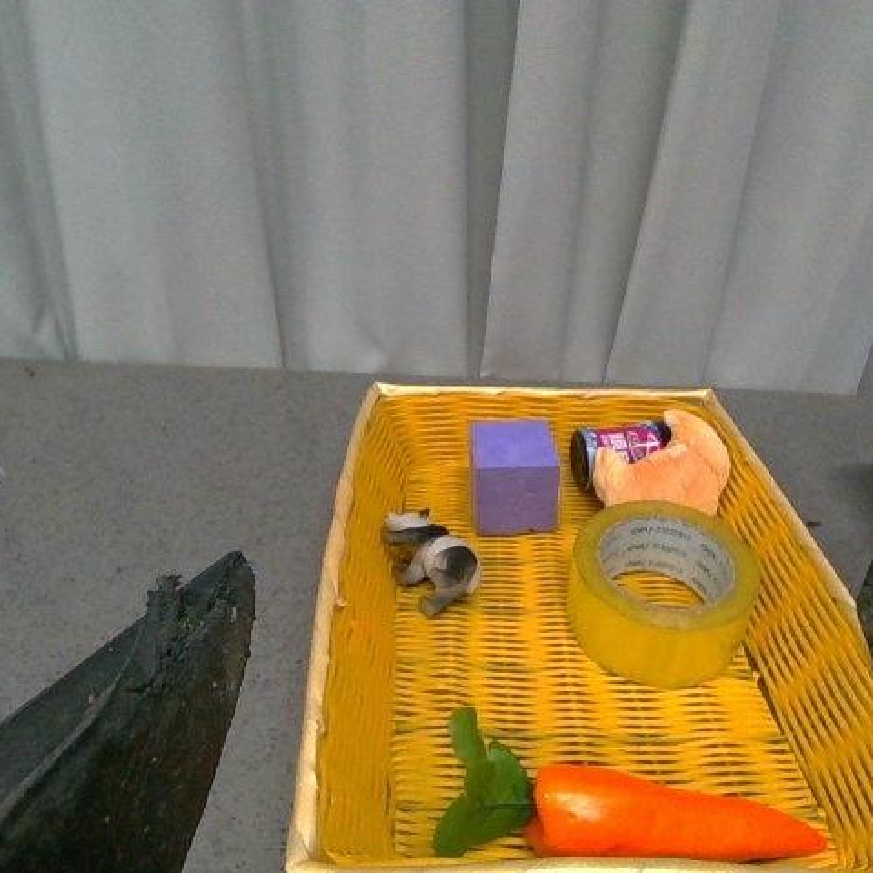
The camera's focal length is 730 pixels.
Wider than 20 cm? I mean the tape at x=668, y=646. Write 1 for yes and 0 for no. 0
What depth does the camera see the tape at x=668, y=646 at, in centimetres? 39.8
